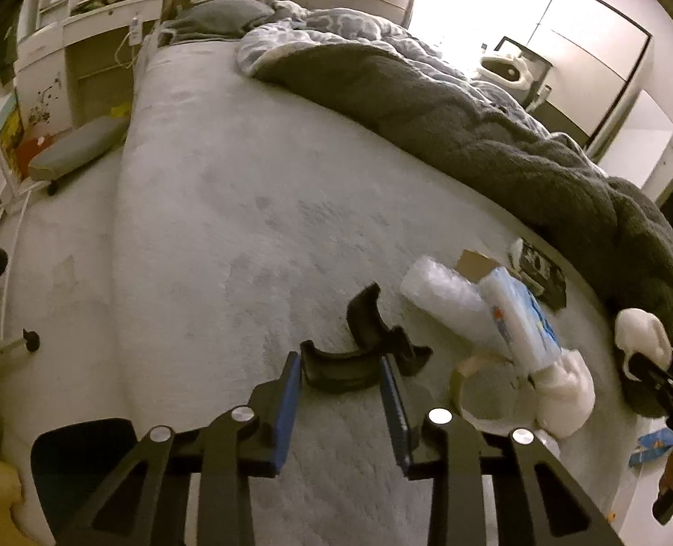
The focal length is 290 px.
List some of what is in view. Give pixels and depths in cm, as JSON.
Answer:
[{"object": "stiff black curved scrap", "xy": [342, 369], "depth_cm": 13.1}]

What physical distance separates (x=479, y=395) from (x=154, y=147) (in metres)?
0.351

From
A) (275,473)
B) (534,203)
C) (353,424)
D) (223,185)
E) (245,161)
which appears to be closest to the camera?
(275,473)

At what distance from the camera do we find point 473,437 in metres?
0.062

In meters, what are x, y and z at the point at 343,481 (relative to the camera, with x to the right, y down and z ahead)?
(0.003, 0.094, 0.104)

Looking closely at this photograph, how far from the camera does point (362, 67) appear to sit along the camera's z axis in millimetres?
301

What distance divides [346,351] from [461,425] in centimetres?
8.3

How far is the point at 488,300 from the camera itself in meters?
0.125

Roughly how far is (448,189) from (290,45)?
30.8 centimetres

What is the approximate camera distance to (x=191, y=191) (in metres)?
0.194

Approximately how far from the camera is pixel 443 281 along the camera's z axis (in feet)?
0.485

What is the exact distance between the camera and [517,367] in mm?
111

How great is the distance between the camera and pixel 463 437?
6.2 cm

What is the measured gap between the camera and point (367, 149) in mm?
284

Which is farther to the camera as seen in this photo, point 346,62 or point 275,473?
point 346,62

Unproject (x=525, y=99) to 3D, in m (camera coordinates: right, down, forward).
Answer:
(1.220, -1.153, 1.296)

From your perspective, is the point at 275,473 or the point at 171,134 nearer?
the point at 275,473

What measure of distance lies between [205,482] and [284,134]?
11.48 inches
